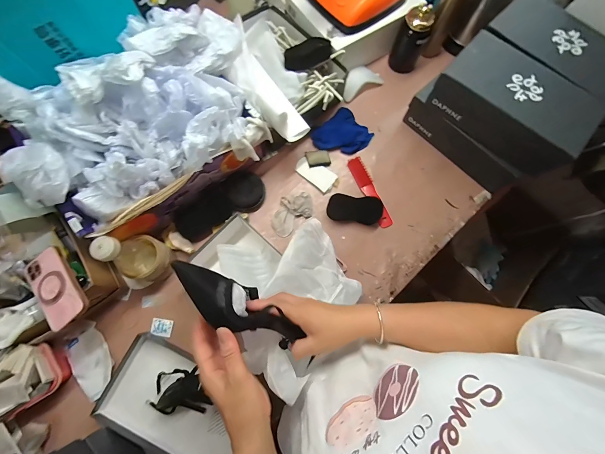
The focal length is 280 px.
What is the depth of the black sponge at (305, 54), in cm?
63.4
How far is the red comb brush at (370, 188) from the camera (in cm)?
68.9
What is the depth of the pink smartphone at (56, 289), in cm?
49.4
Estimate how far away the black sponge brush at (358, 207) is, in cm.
66.0
